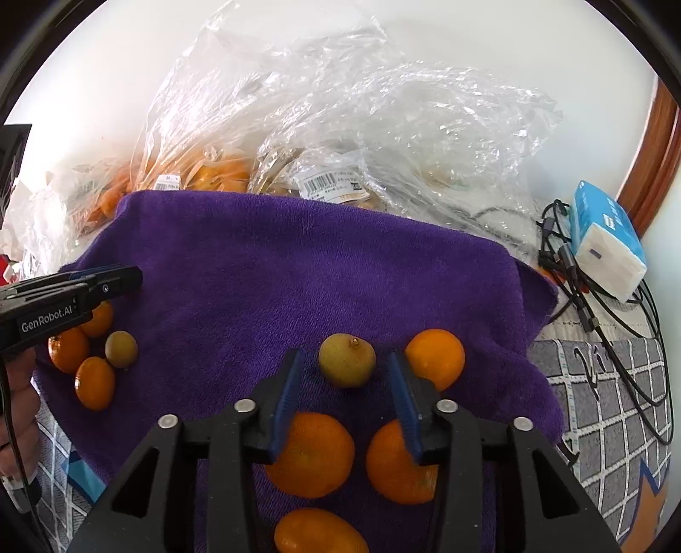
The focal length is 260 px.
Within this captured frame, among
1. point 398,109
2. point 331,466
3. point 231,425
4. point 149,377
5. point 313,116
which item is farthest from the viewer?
point 313,116

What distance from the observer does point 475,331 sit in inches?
5.40

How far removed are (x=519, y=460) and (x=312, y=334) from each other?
0.398 feet

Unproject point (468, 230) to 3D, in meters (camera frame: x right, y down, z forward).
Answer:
(0.098, -0.047, 0.189)

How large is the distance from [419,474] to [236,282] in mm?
155

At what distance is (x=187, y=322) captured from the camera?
0.486 ft

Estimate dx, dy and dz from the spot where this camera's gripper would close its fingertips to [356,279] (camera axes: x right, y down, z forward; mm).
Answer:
(6, -43, 39)

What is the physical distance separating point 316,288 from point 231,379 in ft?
0.250

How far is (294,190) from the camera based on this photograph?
0.185 metres

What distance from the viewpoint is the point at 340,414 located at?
12.1 cm

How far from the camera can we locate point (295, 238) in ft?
0.584

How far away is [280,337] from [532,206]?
0.259m

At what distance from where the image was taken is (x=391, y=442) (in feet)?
0.297

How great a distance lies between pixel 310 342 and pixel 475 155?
0.212m

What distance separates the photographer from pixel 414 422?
0.234ft

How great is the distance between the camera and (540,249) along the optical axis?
20.6 centimetres

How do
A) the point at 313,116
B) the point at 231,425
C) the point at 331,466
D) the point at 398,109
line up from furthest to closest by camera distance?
the point at 313,116, the point at 398,109, the point at 331,466, the point at 231,425

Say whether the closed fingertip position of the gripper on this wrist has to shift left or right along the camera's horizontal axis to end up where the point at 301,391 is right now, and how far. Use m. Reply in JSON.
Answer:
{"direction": "left", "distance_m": 0.024}

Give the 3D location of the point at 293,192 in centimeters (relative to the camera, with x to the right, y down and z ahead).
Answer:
(-3.9, -7.4, 18.5)

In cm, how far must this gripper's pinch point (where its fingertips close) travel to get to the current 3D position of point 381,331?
3.0

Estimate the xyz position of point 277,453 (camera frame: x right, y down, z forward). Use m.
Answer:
(-0.020, 0.048, 0.064)

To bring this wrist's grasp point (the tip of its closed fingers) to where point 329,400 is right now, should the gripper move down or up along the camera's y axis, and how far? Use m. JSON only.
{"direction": "down", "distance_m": 0.020}

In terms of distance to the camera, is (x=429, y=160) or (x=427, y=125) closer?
(x=427, y=125)

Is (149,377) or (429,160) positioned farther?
(429,160)

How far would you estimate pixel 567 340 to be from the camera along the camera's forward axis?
14.3cm

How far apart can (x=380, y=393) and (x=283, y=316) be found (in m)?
0.072
